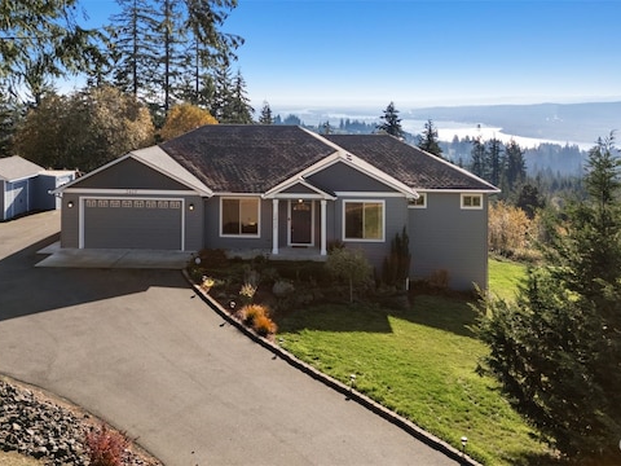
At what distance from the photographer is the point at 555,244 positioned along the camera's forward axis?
9.80 meters

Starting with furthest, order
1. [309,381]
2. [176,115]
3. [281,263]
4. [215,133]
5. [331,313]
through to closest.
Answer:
[176,115] > [215,133] > [281,263] > [331,313] > [309,381]

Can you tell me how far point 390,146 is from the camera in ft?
93.1

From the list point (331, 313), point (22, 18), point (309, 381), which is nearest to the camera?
point (22, 18)

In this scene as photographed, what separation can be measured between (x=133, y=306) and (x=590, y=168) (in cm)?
1283

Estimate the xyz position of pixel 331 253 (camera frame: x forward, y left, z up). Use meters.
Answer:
(20.58, -0.80, -0.76)

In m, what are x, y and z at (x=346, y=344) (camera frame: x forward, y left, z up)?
(14.80, -0.97, -3.06)

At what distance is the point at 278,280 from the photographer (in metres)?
19.5

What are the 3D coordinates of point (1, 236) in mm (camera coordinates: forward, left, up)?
(25929, 15071, -158)

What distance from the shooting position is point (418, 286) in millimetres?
23030

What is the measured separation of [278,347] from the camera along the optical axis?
1386cm

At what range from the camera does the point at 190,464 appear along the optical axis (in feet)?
27.7

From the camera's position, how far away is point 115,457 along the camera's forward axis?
7743 millimetres

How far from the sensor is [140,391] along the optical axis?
10.8m

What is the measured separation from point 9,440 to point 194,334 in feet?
21.4

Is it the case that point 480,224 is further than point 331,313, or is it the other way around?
point 480,224

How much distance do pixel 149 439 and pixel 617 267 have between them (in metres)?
8.28

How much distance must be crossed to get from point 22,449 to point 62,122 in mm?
37591

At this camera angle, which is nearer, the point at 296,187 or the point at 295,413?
the point at 295,413

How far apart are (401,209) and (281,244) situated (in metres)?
5.44

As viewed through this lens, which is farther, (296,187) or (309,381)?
(296,187)

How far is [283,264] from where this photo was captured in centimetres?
2085

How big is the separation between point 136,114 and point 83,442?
130 feet
